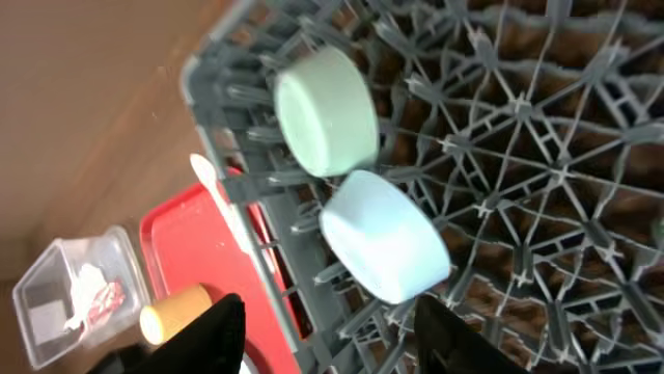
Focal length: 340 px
Operator: Depth estimate for the pale green bowl at pixel x=326, y=110, please. Use cm. Round it. Use a full sentence.
Robot: The camera is separated from the pale green bowl at pixel x=326, y=110 by 26 centimeters.
Operator: In the camera's picture, would you move the gripper up or down to point at the pale green bowl at pixel x=326, y=110? Use a full sentence.
Robot: From the wrist cam's viewpoint, getting the tool on the pale green bowl at pixel x=326, y=110 means going up.
